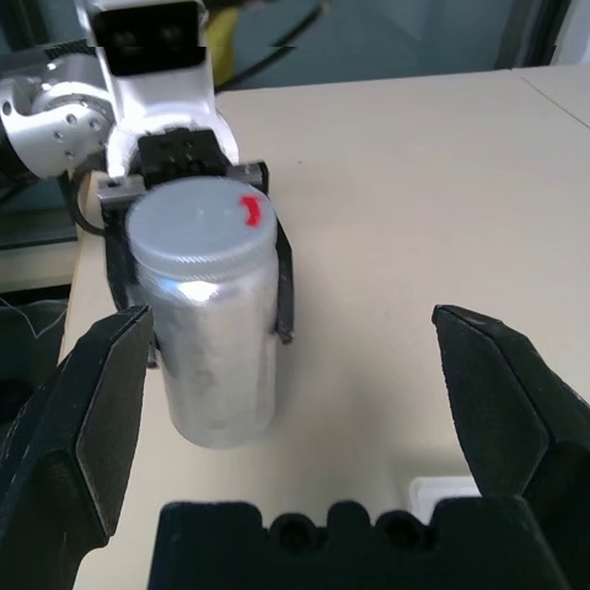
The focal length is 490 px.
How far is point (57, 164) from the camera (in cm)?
28.3
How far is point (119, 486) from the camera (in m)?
0.097
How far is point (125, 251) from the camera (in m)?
0.198
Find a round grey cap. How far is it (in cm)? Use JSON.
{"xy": [196, 228], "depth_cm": 16.1}
